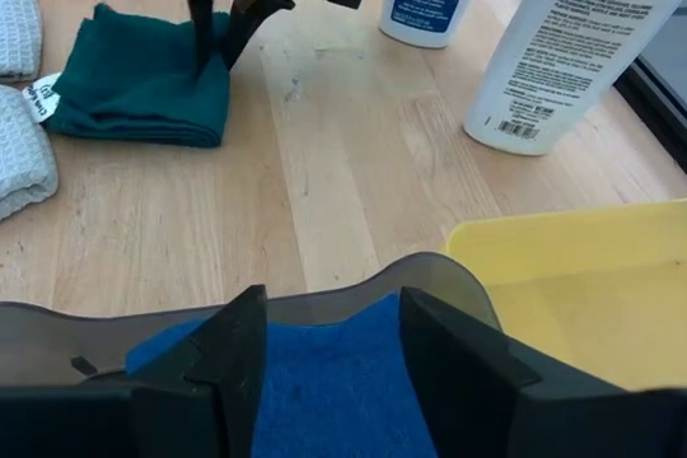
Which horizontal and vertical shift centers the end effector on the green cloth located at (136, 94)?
11.7 cm to the left / 4.5 cm up.
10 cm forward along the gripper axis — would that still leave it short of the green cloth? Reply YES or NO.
YES.
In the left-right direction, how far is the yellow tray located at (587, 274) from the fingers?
17.4 cm to the right.
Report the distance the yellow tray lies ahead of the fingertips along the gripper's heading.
13.5 cm.
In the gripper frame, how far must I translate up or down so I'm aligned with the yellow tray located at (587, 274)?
5.8 cm down.
